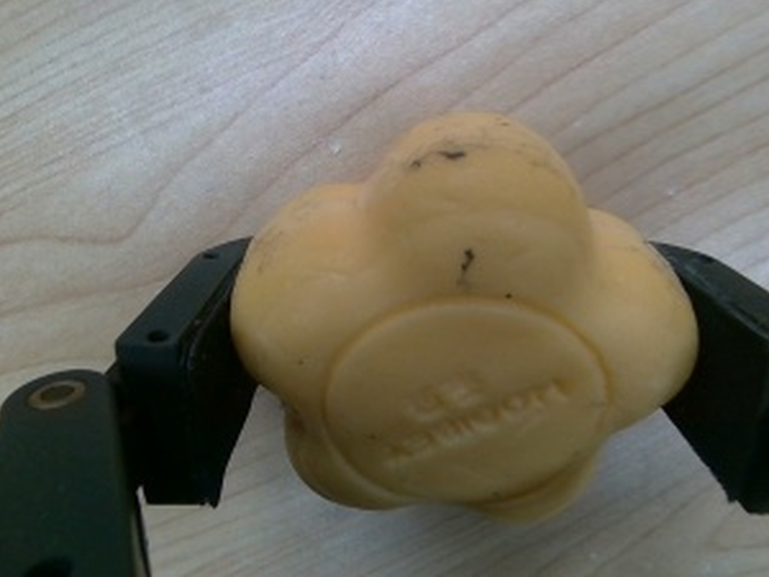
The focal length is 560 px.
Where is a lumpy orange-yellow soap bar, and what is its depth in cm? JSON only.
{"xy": [465, 332], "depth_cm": 6.4}
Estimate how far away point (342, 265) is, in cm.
6.6
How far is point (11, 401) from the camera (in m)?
0.07
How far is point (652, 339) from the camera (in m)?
0.07
